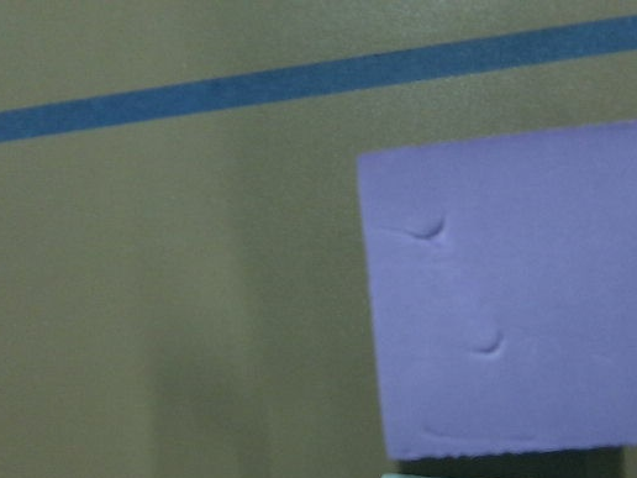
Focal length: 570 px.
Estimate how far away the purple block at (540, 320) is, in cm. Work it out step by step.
Physical size ≈ 5.9 cm
Opposite edges: (520, 134), (554, 449)
Size in pixels = √((554 - 520)² + (449 - 134)²) = 317 px
Depth = focal length · physical size / size in pixels = 570 · 5.9 / 317 = 10.6 cm
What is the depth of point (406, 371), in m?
0.109
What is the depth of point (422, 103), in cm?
17.1
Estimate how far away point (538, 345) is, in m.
0.106
